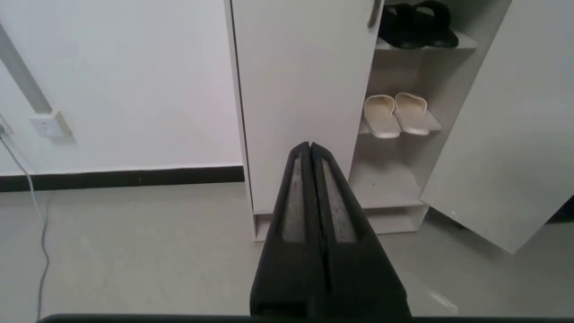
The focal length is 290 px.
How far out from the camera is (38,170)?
100.9 cm

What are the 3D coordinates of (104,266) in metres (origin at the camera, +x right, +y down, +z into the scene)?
(-0.540, 0.303, 0.865)

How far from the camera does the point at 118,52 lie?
784 mm

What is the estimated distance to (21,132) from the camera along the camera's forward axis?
91.6 cm

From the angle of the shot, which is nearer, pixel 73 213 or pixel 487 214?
pixel 487 214

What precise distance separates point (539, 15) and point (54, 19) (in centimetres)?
104.5

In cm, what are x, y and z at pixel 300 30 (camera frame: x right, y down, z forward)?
(2.5, -22.9, 50.4)

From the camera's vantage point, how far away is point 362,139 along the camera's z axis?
3.481 feet

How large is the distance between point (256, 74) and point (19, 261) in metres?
0.942

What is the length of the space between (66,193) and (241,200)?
63.8 cm

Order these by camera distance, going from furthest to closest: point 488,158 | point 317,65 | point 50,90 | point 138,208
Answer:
point 138,208
point 50,90
point 488,158
point 317,65

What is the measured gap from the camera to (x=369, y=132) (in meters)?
0.755

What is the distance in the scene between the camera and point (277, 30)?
49.9cm

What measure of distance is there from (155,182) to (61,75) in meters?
0.433

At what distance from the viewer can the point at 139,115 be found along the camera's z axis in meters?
0.908

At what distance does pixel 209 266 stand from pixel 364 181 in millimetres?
540

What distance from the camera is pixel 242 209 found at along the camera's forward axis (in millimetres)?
1018

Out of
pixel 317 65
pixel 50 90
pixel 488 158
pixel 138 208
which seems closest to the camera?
pixel 317 65

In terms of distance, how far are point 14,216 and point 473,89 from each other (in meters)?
1.421

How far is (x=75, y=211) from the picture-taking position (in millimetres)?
1005

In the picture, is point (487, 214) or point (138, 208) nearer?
point (487, 214)

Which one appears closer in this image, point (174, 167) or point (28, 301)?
point (28, 301)

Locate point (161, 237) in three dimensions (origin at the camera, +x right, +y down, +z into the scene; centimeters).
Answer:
(-39.9, 23.5, 93.9)
